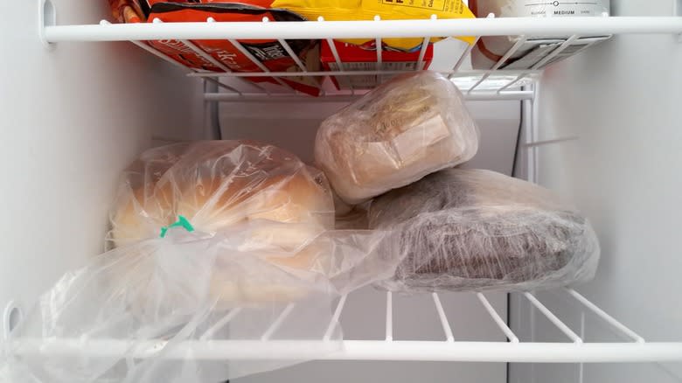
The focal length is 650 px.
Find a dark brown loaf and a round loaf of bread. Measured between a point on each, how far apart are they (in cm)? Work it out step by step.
Dark brown loaf: pixel (482, 234), depth ≈ 45.7 cm
Round loaf of bread: pixel (233, 214), depth ≈ 48.4 cm
Offset in the image plane ≈ 18.0 cm
Depth offset = 48.4 - 45.7 = 2.7 cm
Straight-line distance = √(offset in the image plane² + depth offset²) = √(18.0² + 2.7²) = 18.2 cm
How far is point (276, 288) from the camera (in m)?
0.443
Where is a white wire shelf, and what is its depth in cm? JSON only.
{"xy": [368, 28], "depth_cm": 40.3}
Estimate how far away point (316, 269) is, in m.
0.463
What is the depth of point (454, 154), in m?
0.466
